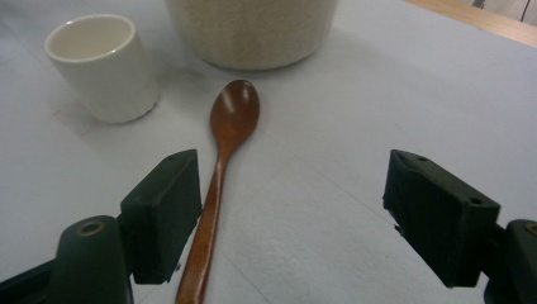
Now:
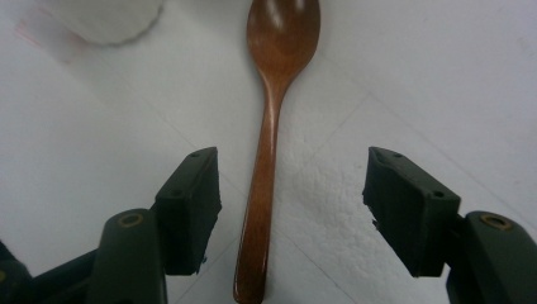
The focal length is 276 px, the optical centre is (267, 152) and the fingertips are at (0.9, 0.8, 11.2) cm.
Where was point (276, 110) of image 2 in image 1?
[224, 162]
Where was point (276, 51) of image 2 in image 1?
[230, 128]
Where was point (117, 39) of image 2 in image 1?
[121, 120]
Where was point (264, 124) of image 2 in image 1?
[214, 171]
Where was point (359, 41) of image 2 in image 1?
[287, 124]
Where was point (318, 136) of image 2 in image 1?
[257, 183]
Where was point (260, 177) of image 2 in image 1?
[208, 208]
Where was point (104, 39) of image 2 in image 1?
[112, 120]
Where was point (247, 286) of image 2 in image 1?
[187, 295]
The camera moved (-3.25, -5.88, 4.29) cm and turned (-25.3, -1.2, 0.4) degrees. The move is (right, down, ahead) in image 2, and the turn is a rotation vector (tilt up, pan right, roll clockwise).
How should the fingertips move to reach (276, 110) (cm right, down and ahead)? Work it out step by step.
In image 1: (224, 162)
Lens distortion: small
Corrected for the turn = (224, 162) rotated by (25.3, 1.2, -0.4) degrees = (226, 34)
Disparity in y = 34 − 110 = -76 px
Pixels from centre = 34 − 152 = -118 px
Depth = (focal length × move down − pixels from centre × move ahead) ÷ disparity = (276 × (-5.88) − (-118) × 4.29) ÷ (-76) = (-1622.88 − (-506.22)) ÷ (-76) = -1116.66 ÷ (-76) = 14.7 cm
Right of the camera = (x − centre x) × depth ÷ focal length = (276 − 267) × 14.7 ÷ 276 = 0.5 cm
Down from the camera = (y − centre y) × depth ÷ focal length = (110 − 152) × 14.7 ÷ 276 = -2.2 cm
From the fingertips = (right, down, depth) − fingertips = (0.5, -2.2, 14.7) − (0.9, 0.8, 11.2) = (-0.4, -3.0, 3.5) cm
Between the fingers? no
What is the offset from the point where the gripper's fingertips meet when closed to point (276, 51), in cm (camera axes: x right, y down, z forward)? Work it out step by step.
In image 1: (230, 128)
Lens distortion: small
Corrected for the turn = (230, 128) rotated by (25.3, 1.2, -0.4) degrees = (230, -8)
Disparity in y = -8 − 51 = -59 px
Pixels from centre = -8 − 152 = -160 px
Depth = (focal length × move down − pixels from centre × move ahead) ÷ disparity = (276 × (-5.88) − (-160) × 4.29) ÷ (-59) = (-1622.88 − (-686.4)) ÷ (-59) = -936.48 ÷ (-59) = 15.9 cm
Right of the camera = (x − centre x) × depth ÷ focal length = (276 − 267) × 15.9 ÷ 276 = 0.5 cm
Down from the camera = (y − centre y) × depth ÷ focal length = (51 − 152) × 15.9 ÷ 276 = -5.8 cm
From the fingertips = (right, down, depth) − fingertips = (0.5, -5.8, 15.9) − (0.9, 0.8, 11.2) = (-0.4, -6.6, 4.7) cm
Between the fingers? no
